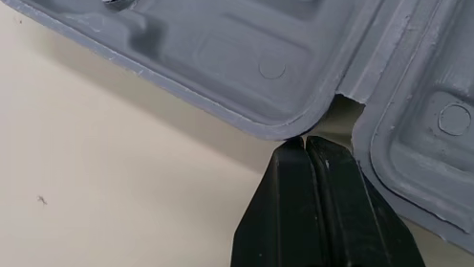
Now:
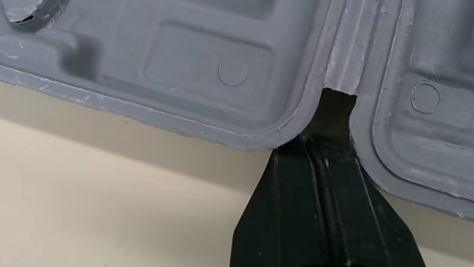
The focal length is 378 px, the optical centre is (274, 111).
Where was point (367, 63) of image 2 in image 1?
moved
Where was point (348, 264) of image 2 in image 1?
on the gripper
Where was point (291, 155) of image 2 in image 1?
on the gripper
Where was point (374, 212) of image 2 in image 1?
on the gripper
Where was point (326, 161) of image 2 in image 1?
on the gripper
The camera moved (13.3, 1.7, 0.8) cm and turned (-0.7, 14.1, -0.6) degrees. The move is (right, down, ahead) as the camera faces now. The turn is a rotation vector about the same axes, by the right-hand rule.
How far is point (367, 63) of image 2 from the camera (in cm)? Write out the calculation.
Same point in image 1: it moved, so can't triangulate
Estimated depth ≈ 8.4 cm
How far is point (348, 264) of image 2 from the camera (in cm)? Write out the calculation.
Same point in image 1: it moves with the camera, so can't triangulate
Estimated depth ≈ 5.6 cm
